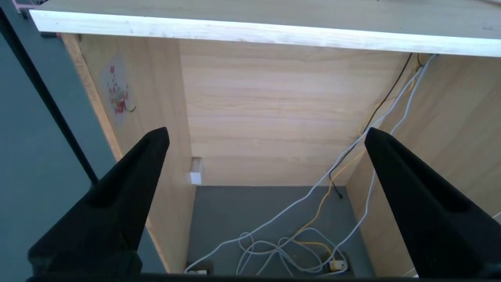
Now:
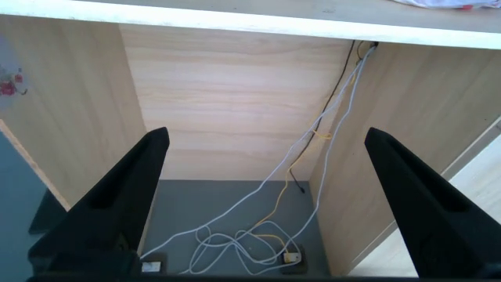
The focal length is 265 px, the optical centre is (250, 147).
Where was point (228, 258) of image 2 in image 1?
[275, 266]
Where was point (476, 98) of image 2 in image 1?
out of view
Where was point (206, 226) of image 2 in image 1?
[250, 234]
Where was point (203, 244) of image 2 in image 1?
[247, 251]
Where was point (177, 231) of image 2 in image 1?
[220, 239]
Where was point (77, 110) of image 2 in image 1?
[154, 124]
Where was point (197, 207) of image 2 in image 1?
[238, 214]
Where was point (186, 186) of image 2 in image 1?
[224, 192]
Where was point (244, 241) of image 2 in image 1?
[288, 249]
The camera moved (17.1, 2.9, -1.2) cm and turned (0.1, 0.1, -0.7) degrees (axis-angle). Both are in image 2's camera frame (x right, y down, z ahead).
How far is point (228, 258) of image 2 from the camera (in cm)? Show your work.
Same point in image 1: (275, 266)
Lens distortion: small
Without the rotation = (275, 266) rotated by (-0.1, -0.1, 0.7) degrees = (273, 267)
Shift in x = 273 − 228 = 45 px
Pixels from centre = 273 − 250 = 23 px
Depth = (focal length × move right − pixels from centre × move ahead) ÷ shift = (265 × 17.1 − 23 × (-1.2)) ÷ 45 = (4531.5 − (-27.6)) ÷ 45 = 4559.1 ÷ 45 = 101.3 cm
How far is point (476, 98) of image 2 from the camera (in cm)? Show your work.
Same point in image 1: out of view, so can't triangulate
Depth by eye ≈ 47.3 cm
